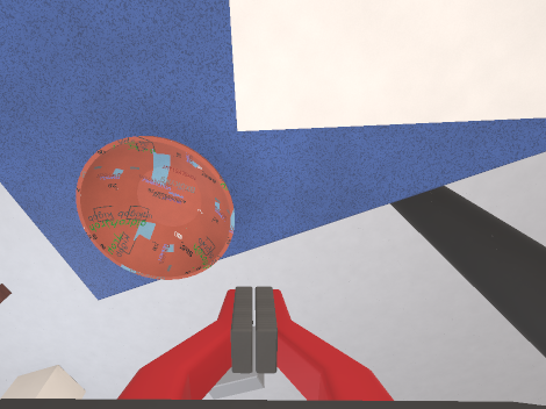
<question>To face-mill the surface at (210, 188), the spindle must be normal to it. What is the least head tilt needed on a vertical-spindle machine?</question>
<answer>approximately 45°</answer>
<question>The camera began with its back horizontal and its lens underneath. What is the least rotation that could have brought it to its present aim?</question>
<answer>approximately 24°</answer>
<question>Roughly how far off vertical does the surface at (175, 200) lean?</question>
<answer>approximately 90°</answer>
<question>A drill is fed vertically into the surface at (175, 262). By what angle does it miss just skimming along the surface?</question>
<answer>approximately 31°</answer>
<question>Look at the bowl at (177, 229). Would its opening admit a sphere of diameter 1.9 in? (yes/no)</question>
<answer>yes</answer>
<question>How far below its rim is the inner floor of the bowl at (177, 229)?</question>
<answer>approximately 1.4 in</answer>
